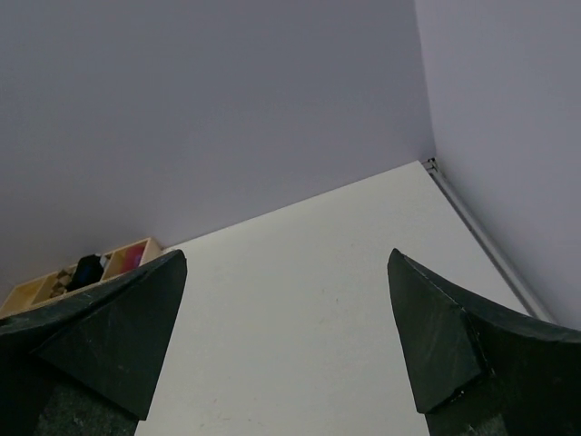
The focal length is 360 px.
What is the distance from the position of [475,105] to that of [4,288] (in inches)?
48.09

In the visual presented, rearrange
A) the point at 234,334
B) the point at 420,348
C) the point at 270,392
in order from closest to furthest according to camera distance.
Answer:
the point at 420,348
the point at 270,392
the point at 234,334

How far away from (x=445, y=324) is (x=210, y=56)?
0.699 metres

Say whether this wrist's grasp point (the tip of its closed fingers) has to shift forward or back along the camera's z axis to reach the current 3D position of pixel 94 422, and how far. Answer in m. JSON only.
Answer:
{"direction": "back", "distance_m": 0.063}

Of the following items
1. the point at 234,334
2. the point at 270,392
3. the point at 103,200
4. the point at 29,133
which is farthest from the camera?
the point at 103,200

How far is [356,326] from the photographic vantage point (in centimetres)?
59.0

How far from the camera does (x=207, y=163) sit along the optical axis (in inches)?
32.11

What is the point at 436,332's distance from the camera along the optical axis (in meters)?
0.097

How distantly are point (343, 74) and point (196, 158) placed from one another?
36.7 cm

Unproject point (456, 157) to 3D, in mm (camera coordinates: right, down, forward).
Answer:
(321, -119, 720)

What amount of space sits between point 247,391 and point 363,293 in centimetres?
25.2

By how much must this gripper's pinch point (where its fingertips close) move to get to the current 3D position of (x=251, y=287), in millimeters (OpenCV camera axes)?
(-91, 129, 589)

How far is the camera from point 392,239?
2.294 feet

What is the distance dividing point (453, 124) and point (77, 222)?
896 mm

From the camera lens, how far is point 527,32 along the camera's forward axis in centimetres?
36.9

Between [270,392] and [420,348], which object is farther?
[270,392]

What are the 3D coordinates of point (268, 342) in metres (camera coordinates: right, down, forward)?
(-0.052, 0.223, 0.627)

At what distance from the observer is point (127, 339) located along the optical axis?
10.0cm

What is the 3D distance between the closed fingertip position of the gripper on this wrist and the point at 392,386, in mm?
439

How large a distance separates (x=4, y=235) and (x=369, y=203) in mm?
915

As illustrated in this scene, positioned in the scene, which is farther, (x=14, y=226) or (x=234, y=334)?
(x=14, y=226)

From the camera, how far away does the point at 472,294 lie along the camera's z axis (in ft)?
0.323

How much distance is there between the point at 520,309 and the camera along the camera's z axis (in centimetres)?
51.6

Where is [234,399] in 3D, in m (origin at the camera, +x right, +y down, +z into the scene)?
(-0.102, 0.294, 0.571)

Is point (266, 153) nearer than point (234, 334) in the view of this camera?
No

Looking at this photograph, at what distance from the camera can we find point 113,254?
93.4 cm

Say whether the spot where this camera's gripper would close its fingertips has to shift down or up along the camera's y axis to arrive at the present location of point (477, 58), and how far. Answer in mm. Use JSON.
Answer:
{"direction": "up", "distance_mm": 238}
